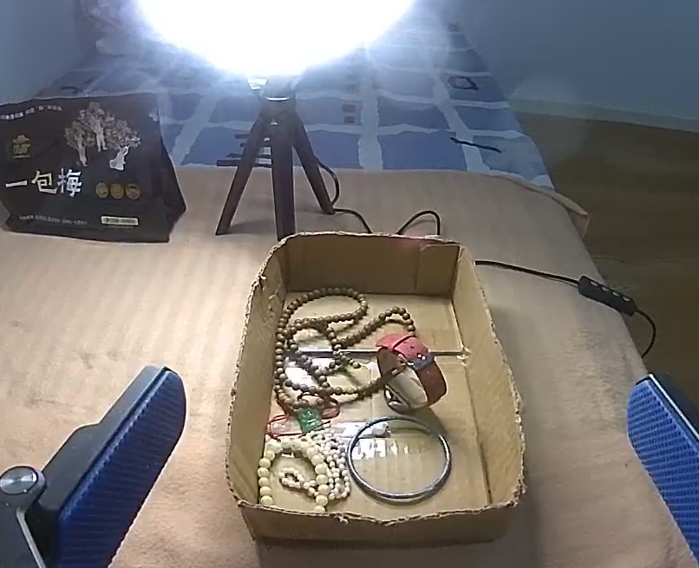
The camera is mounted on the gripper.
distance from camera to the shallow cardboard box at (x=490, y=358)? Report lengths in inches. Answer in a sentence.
The estimated depth of the shallow cardboard box at (x=490, y=358) from the camera is 15.0 inches.
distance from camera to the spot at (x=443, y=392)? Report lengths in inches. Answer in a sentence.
The estimated depth of the spot at (x=443, y=392) from the camera is 14.5 inches.
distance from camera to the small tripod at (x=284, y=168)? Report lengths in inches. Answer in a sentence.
The estimated depth of the small tripod at (x=284, y=168) from the camera is 19.1 inches.
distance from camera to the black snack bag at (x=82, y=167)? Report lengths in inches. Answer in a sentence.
The estimated depth of the black snack bag at (x=82, y=167) from the camera is 20.8 inches.
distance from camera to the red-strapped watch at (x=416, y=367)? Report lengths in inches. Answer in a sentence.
The estimated depth of the red-strapped watch at (x=416, y=367) from the camera is 14.2 inches.
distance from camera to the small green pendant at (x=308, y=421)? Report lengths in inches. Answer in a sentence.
The estimated depth of the small green pendant at (x=308, y=421) from the camera is 15.1 inches.
